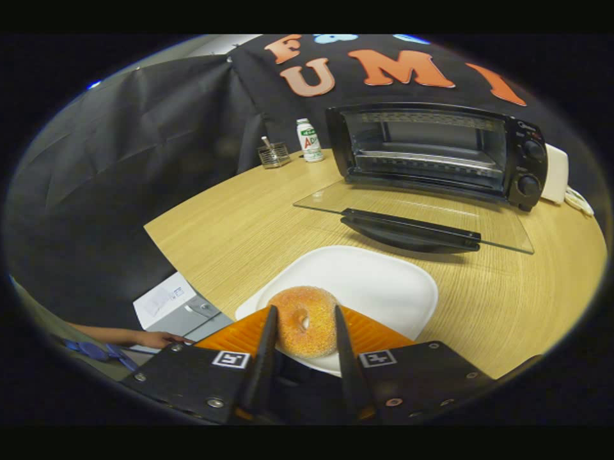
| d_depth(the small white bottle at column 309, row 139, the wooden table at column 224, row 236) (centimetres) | 27 |
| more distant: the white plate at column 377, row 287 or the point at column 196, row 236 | point at column 196, row 236 |
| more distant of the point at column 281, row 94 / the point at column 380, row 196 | point at column 281, row 94 |
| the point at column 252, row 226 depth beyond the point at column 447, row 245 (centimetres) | 19 |
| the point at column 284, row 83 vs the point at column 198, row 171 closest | point at column 284, row 83 |
